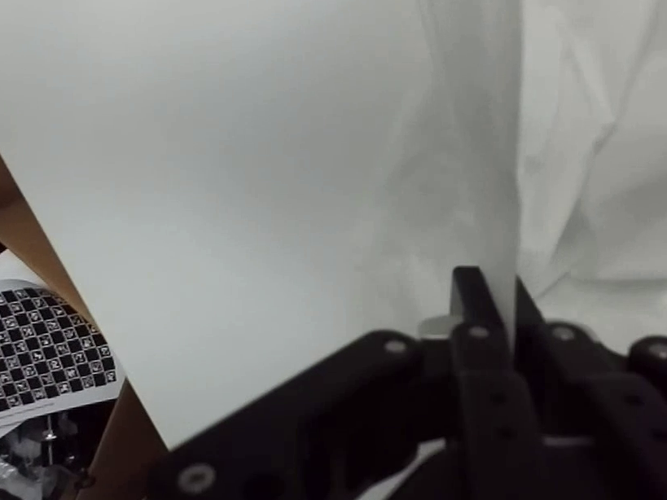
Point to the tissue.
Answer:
(486, 110)

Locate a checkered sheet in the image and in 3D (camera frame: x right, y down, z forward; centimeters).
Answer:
[9,353], at (-45.9, 14.8, 89.1)

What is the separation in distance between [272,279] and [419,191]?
91 millimetres

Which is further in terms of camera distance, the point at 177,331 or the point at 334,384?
the point at 177,331

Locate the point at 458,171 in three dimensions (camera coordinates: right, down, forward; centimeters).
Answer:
(4.5, -2.9, 21.4)

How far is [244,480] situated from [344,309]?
18.2cm

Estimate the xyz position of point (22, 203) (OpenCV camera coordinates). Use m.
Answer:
(-0.424, -0.064, 0.854)

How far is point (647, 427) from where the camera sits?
0.088 metres

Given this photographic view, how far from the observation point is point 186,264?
0.308 meters

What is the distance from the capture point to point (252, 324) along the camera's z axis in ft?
0.987

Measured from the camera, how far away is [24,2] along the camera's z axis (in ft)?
0.974

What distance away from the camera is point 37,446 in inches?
37.33

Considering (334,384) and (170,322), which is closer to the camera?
(334,384)

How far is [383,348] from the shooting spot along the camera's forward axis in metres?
0.119

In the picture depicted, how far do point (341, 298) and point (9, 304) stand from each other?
29.91 inches

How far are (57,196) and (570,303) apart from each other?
0.890ft

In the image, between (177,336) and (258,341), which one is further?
(177,336)

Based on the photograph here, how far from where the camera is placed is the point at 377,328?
26.3 cm

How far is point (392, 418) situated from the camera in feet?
0.398
